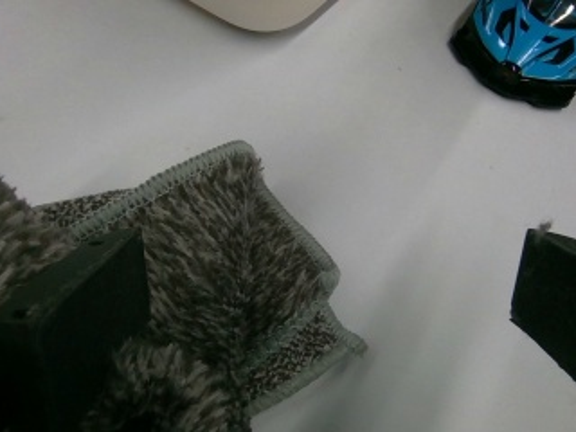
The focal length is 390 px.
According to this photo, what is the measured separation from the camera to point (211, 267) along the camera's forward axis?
0.420 feet

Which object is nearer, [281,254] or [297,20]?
[281,254]

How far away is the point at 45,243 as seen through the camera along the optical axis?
0.089m

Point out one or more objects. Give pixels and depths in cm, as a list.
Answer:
- cloth [229,261]: 13.2 cm

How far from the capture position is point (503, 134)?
18.6 cm

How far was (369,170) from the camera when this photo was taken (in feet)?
0.569

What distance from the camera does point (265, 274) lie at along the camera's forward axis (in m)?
0.141

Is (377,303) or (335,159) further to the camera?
(335,159)

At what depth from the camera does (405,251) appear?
0.159 m

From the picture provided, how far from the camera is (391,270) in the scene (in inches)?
6.11

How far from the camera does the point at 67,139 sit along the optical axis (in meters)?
0.171

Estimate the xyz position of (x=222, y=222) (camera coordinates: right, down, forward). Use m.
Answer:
(-0.022, 0.002, 0.135)

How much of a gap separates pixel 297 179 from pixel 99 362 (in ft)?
0.371

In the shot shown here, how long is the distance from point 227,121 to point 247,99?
0.015 meters

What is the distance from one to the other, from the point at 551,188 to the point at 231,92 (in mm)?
155

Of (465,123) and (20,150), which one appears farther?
(465,123)

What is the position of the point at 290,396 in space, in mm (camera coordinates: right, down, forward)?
(1, 62, 133)

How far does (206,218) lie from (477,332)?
110 mm
